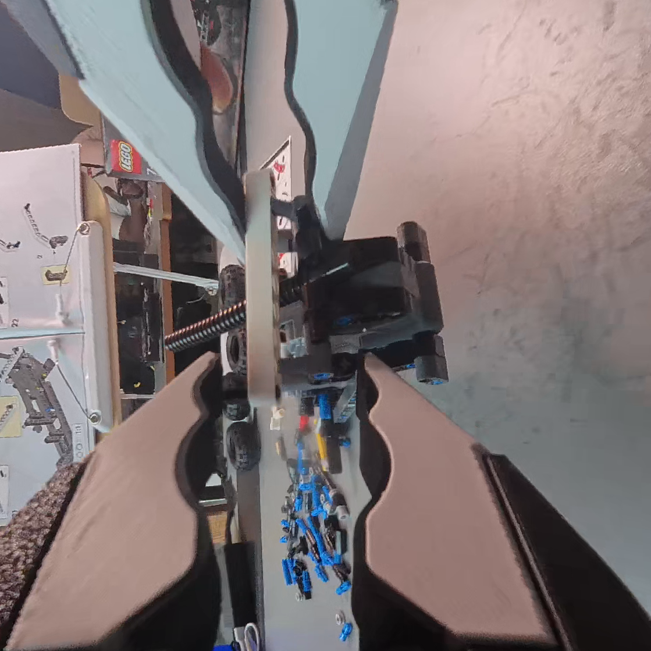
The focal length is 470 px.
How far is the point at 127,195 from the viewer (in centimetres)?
208.1

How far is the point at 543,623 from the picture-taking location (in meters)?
0.06

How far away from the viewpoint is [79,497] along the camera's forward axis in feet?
0.25

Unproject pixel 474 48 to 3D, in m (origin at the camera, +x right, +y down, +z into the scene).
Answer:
(0.058, -0.105, 0.215)

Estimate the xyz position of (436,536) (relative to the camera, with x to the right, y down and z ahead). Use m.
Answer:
(0.018, 0.036, 0.073)

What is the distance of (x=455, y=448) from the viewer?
9.6 centimetres

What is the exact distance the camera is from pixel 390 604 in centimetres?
6.5

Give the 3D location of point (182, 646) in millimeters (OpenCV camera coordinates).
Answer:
(-21, 48, 61)

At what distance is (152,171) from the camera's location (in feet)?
1.79

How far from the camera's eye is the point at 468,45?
0.715ft

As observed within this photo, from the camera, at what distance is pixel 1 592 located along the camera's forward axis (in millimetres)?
59

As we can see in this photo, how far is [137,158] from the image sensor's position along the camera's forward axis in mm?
535
